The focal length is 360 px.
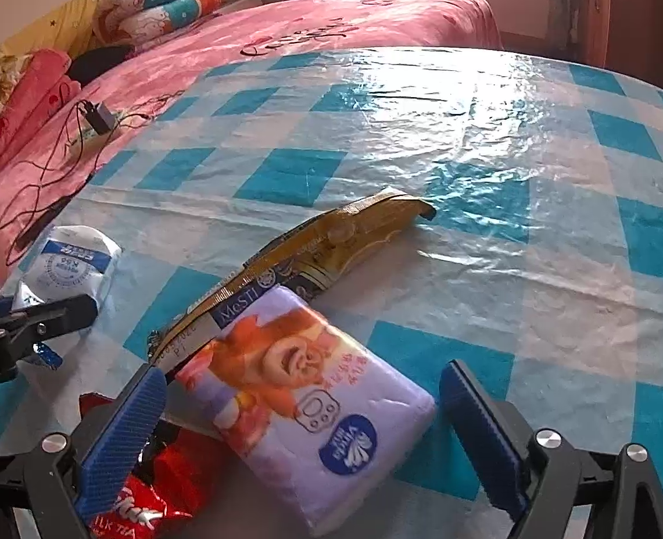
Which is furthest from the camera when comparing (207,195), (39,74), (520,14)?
(520,14)

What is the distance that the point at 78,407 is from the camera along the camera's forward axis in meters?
0.136

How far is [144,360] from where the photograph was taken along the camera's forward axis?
148mm

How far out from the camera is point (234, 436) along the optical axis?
95 mm

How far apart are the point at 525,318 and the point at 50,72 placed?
189.1cm

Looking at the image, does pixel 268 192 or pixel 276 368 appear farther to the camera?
pixel 268 192

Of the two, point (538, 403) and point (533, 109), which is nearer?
point (538, 403)

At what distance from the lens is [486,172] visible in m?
0.184

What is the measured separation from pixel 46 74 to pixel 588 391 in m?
1.916

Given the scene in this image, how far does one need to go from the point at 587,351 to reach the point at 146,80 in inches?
48.64

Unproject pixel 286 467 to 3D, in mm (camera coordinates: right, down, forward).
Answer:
(-11, 54, 86)

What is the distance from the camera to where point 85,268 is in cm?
17.4

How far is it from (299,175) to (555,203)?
15.0cm

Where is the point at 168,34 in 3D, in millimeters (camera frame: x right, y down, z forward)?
(-875, -1307, 1507)

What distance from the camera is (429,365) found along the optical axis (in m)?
0.125

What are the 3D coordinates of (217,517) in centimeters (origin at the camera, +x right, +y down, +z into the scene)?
(-3.8, 8.8, 10.0)

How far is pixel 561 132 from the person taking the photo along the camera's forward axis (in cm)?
19.7

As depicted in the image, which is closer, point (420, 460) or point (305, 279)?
point (420, 460)

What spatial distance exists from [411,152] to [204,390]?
17.6 centimetres

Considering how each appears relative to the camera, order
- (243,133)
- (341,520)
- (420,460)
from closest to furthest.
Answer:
(341,520) → (420,460) → (243,133)

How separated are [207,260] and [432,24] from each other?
0.888 m

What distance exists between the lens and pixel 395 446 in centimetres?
8.7

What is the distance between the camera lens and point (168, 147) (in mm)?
292
